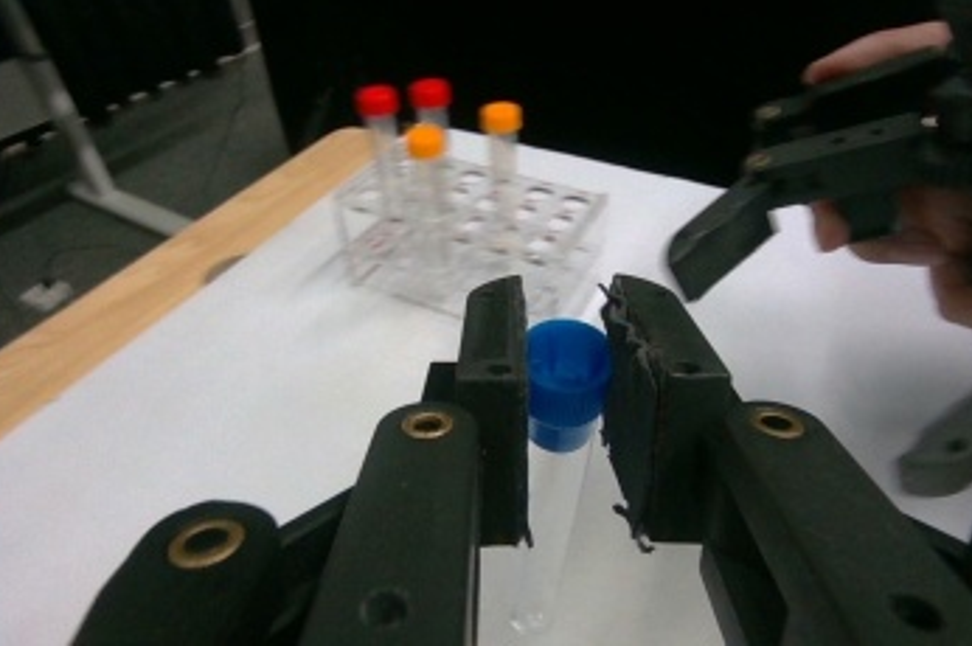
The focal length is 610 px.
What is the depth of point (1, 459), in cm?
32.0
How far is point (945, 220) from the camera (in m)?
0.197
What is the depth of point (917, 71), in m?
0.190
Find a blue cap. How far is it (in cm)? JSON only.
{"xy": [568, 344], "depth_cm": 9.5}
